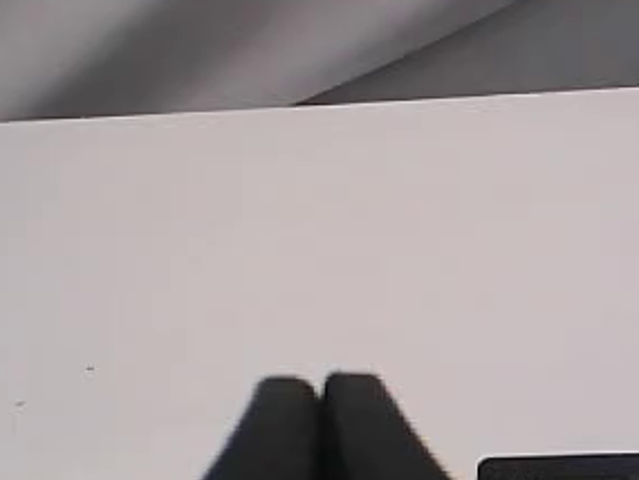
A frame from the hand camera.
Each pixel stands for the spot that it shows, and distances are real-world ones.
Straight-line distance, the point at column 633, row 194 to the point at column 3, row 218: 0.307 m.
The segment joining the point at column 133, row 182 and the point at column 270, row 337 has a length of 0.143 m.
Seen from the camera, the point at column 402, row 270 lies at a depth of 0.495 m.
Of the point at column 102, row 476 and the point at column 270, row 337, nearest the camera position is the point at column 102, row 476.
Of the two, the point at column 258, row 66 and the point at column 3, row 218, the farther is the point at column 258, row 66.
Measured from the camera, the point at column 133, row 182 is 0.564 m away.
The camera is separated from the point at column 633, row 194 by 0.533 m.
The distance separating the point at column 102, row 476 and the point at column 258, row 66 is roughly 0.463 m.
